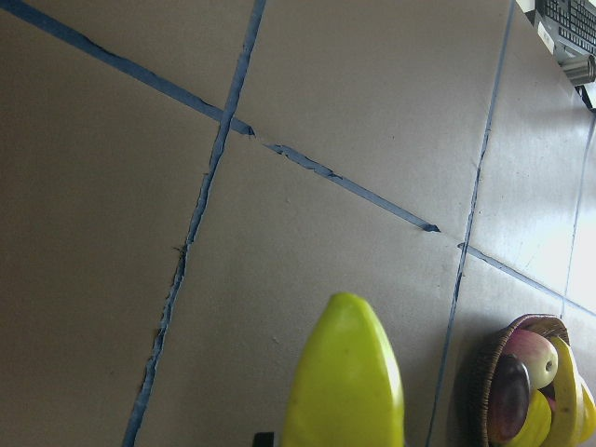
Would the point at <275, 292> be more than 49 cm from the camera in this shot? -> no
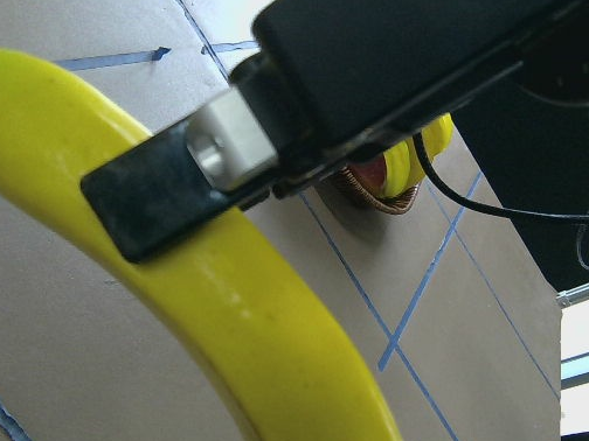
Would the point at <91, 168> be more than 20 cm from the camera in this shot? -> no
